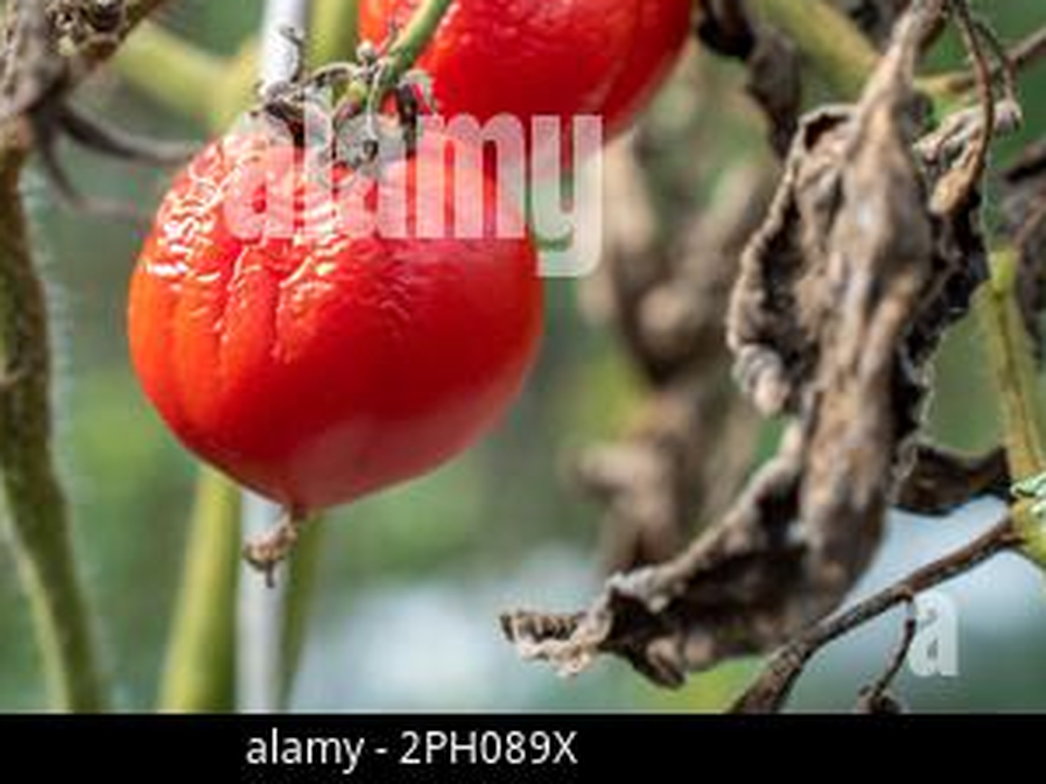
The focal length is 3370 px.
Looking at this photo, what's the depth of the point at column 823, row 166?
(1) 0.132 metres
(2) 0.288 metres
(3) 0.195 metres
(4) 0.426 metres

(4) 0.426 metres

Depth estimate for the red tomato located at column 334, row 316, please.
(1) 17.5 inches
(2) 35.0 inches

(1) 17.5 inches

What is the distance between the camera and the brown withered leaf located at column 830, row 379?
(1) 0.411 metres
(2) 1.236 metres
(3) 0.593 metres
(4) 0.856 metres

(1) 0.411 metres

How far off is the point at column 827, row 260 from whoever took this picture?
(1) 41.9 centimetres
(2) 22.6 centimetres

(1) 41.9 centimetres

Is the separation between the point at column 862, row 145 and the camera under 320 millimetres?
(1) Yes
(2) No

(2) No

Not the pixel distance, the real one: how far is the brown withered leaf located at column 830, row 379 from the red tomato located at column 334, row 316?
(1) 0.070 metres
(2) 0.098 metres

(1) 0.070 metres

